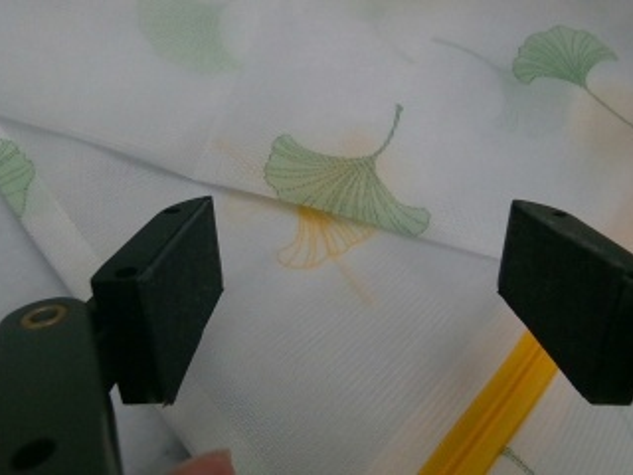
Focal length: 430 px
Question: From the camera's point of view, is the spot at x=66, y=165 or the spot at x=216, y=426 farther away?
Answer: Of the two, the spot at x=216, y=426 and the spot at x=66, y=165, the farther is the spot at x=66, y=165.

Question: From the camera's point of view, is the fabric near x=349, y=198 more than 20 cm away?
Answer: No.

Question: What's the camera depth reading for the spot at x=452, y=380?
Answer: The spot at x=452, y=380 is at a depth of 11.5 cm.

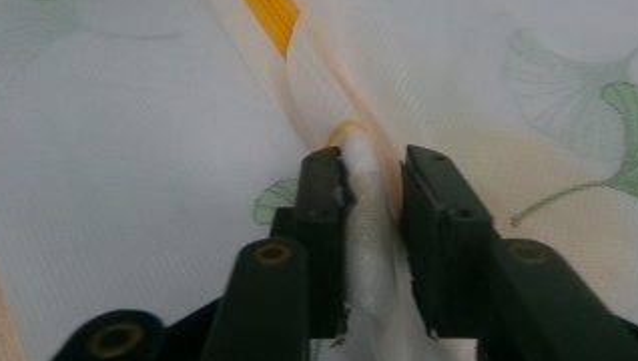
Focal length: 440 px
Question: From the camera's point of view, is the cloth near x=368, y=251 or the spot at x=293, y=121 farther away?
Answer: Of the two, the spot at x=293, y=121 and the cloth near x=368, y=251, the farther is the spot at x=293, y=121.

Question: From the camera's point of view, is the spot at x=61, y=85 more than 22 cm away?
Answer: No.

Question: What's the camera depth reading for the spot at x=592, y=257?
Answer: The spot at x=592, y=257 is at a depth of 10.7 cm.

